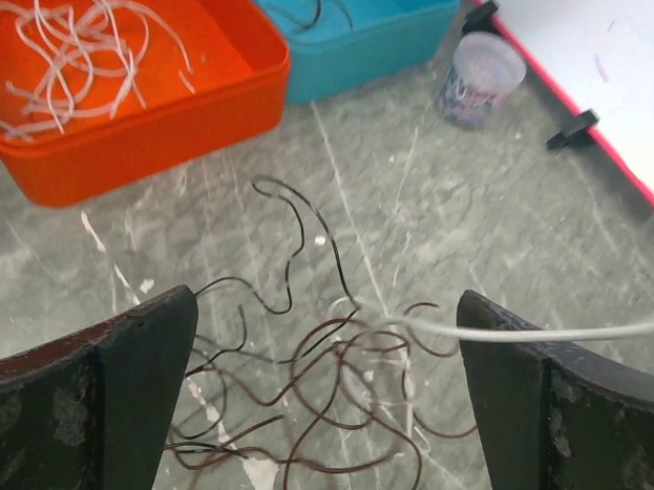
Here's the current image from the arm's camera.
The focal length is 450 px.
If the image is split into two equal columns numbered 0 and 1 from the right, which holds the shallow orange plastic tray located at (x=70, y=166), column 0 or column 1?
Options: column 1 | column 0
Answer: column 1
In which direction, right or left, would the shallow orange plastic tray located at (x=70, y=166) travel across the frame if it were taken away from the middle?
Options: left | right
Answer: left
